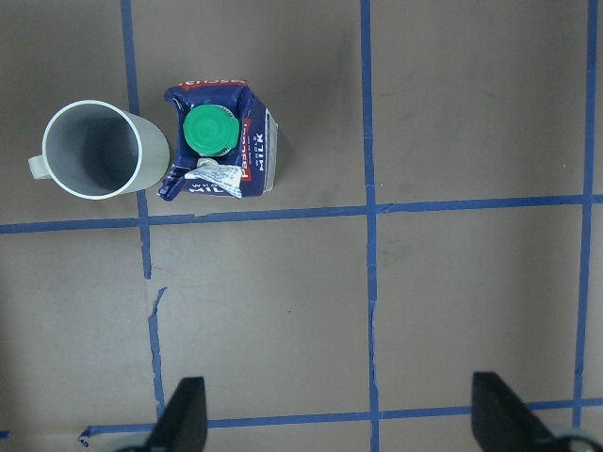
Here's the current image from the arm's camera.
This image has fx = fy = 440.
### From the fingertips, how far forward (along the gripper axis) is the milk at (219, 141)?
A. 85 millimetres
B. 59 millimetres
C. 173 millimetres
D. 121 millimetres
D

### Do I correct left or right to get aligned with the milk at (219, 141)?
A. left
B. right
A

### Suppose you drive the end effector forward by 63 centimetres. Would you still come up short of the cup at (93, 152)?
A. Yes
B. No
B

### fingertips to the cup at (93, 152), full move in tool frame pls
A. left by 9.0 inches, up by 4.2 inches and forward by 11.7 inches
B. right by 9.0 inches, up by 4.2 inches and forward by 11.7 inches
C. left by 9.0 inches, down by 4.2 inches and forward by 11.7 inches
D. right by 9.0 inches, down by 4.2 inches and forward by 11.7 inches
A

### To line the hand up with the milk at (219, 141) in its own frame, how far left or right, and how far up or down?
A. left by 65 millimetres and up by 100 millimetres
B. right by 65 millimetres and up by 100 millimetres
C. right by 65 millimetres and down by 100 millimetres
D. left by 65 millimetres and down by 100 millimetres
A

